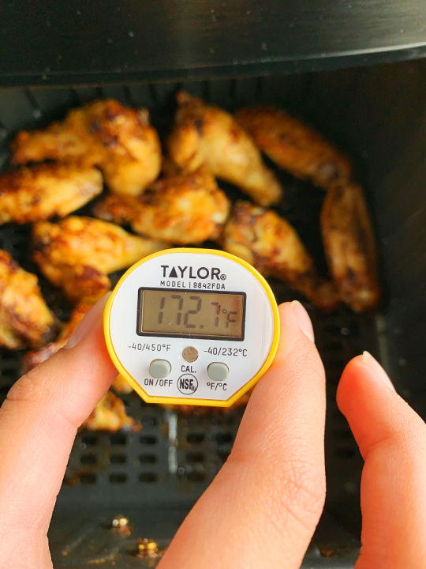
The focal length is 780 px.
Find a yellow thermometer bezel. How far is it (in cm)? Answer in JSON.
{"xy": [185, 399], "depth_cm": 17.8}
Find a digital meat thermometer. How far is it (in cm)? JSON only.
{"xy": [192, 327], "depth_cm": 17.9}
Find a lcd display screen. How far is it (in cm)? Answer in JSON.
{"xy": [191, 314], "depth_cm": 18.0}
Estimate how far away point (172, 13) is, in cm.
18.9
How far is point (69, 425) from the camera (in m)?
0.172
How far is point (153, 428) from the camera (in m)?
0.253
